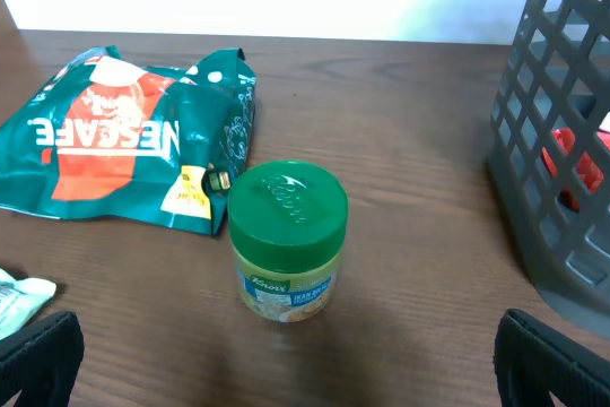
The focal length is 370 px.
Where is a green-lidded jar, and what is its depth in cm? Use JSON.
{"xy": [288, 244], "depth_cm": 17.9}
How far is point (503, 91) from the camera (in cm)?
30.1
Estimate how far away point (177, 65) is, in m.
0.510
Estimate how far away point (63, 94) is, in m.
0.297
